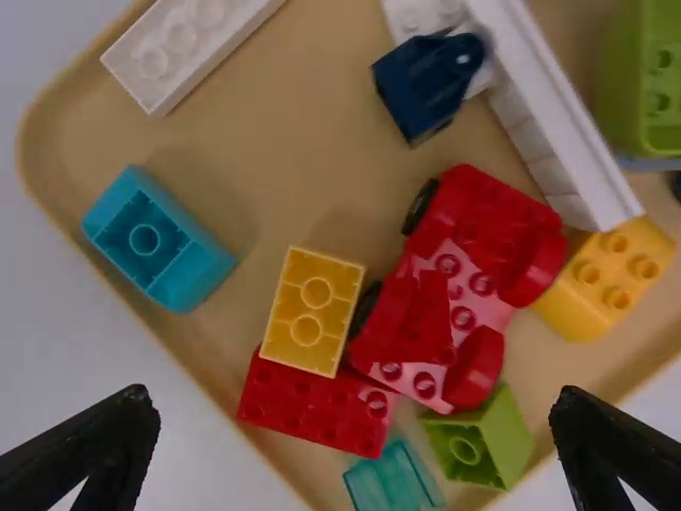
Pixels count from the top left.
Question: Check whether the tray at <310, 117> lies right of the TCP. (Y/N)
Answer: N.

Question: What is the forward (approach-axis) distance from the jaw tips to the tray at <310, 117>? No need to be exact. Tell me briefly.
Answer: 127 mm in the pointing direction.

Question: From the wrist camera's point of view, how high or low is the tray at <310, 117> relative to the gripper's aim? No need to be exact. Tell me briefly.
Answer: 48 mm up.

